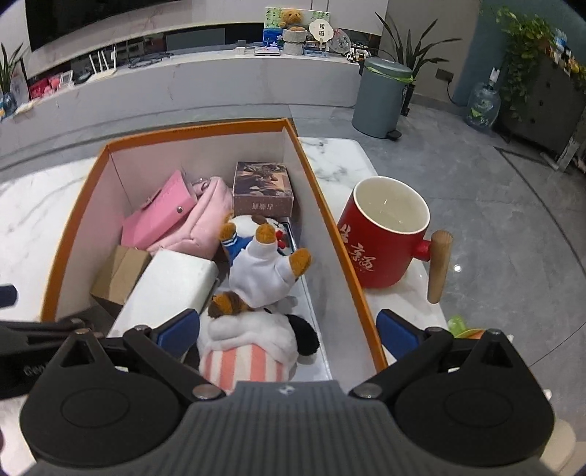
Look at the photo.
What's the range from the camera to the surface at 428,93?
about 84.6 in
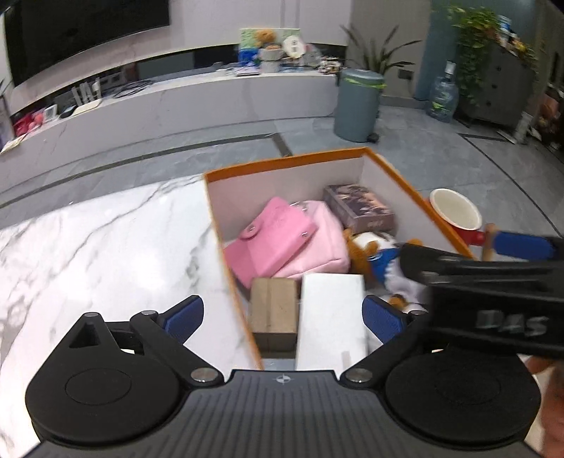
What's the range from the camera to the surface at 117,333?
about 3.3 in
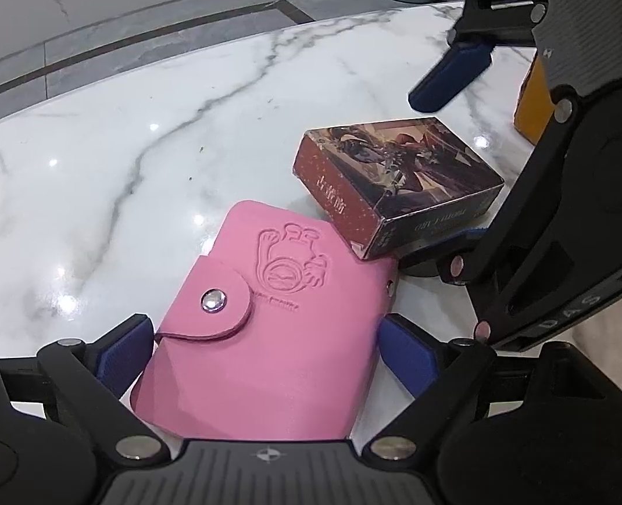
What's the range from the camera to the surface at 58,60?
about 38.1 in
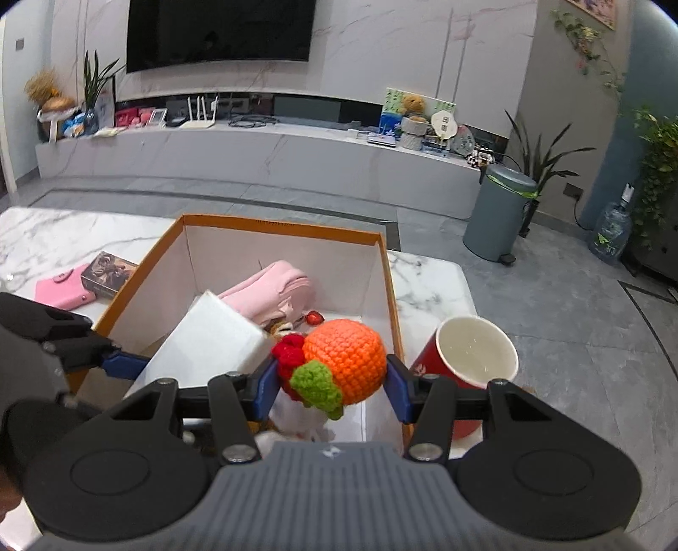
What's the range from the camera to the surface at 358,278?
about 14.1 in
